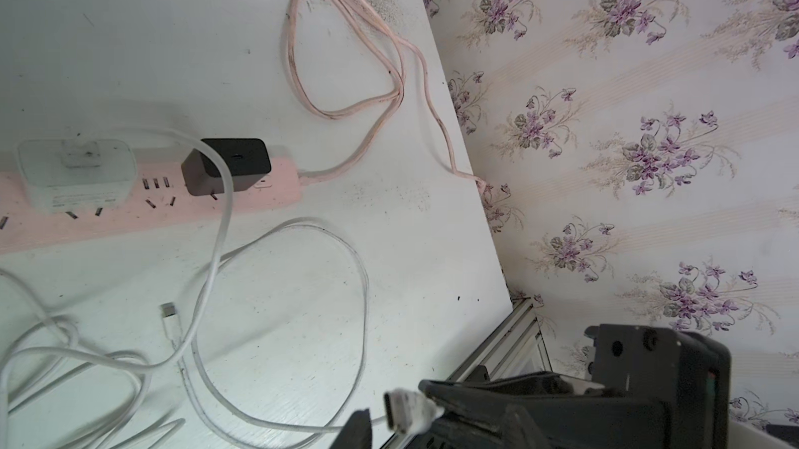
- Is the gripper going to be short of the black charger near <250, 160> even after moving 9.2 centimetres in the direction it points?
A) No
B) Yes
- B
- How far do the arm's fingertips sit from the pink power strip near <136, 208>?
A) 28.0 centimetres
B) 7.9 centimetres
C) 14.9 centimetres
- A
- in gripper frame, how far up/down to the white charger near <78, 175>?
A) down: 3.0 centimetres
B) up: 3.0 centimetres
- B
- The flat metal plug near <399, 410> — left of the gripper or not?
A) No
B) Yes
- B
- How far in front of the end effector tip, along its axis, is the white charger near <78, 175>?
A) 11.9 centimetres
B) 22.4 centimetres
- A
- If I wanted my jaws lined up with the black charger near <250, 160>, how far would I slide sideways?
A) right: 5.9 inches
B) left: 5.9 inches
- B
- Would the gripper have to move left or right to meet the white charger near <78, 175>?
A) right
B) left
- B
